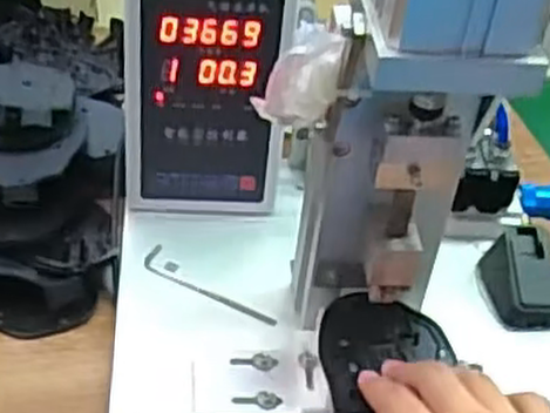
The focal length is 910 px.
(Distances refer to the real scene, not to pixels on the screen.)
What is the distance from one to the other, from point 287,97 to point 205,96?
0.16 meters

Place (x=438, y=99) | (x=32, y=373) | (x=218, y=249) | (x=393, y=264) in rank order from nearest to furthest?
1. (x=438, y=99)
2. (x=393, y=264)
3. (x=32, y=373)
4. (x=218, y=249)

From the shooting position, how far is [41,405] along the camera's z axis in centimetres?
53.9

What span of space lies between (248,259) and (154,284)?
0.07 m

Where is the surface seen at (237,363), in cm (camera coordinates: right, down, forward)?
(-2.2, 9.4, 53.8)

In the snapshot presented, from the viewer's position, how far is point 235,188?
646 millimetres

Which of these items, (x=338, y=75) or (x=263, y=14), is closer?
(x=338, y=75)

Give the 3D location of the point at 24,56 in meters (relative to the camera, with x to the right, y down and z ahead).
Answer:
(-0.223, -0.133, 0.803)

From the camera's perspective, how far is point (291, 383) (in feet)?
1.72

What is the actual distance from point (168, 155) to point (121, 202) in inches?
2.33

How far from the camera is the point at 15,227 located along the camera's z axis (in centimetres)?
62.7

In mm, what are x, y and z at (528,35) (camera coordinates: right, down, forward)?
(101, -68, 379)

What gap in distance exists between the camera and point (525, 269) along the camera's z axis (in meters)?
0.60

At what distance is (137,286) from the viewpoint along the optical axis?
23.35 inches

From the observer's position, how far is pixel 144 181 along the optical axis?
2.095 feet

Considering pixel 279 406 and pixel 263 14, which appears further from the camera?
pixel 263 14

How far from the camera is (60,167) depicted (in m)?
0.65

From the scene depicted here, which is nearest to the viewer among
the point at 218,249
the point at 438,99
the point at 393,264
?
the point at 438,99

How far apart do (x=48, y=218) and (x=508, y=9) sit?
36.9 cm

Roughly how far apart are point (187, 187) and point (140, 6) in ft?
0.44

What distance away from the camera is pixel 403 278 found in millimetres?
488

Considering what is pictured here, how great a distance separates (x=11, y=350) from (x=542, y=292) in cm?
34.7
